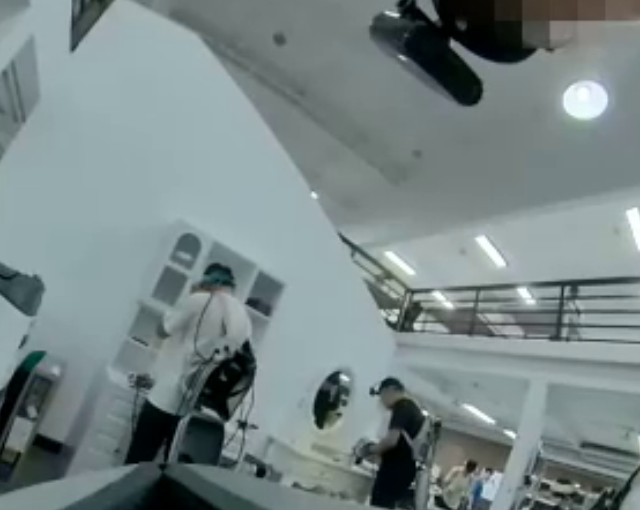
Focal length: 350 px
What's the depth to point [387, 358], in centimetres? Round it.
369

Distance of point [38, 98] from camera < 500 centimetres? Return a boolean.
true

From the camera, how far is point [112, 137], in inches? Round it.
83

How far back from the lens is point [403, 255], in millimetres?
8715

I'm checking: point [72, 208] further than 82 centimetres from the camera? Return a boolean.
true

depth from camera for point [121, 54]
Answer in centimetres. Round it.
228

